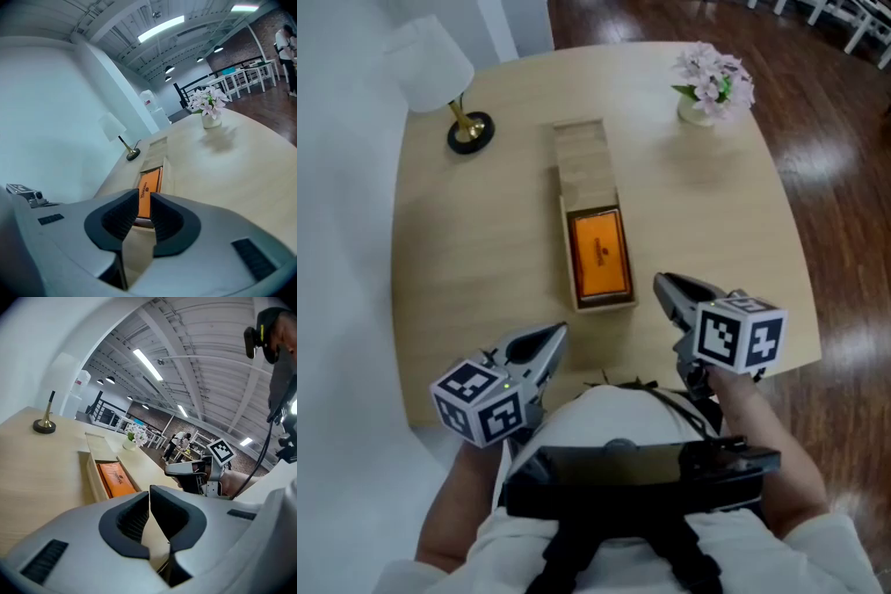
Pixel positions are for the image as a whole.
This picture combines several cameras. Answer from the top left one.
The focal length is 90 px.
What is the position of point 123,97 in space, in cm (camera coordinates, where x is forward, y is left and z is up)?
(103.7, 33.2, 68.5)

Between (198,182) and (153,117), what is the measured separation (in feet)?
5.441

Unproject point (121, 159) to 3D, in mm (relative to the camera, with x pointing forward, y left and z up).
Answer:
(840, 268, -113)

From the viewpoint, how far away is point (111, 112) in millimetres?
1076

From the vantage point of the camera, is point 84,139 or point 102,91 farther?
point 102,91

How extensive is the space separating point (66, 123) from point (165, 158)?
2.607 ft

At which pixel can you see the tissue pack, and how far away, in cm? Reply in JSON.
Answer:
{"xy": [147, 184], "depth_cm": 25.2}

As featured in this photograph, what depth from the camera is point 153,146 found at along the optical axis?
18.59 inches

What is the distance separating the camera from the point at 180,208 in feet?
0.217

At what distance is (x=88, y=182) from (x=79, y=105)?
73.6cm

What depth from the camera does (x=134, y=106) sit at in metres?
1.117

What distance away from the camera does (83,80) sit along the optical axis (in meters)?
0.784

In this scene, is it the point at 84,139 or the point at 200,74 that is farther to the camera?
the point at 200,74

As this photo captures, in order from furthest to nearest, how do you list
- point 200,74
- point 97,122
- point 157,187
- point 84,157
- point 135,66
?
point 200,74
point 135,66
point 97,122
point 84,157
point 157,187

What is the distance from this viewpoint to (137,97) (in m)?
1.373

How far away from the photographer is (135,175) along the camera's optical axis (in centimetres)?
48.9

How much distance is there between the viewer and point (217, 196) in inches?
7.06

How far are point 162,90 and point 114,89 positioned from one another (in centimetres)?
480.9
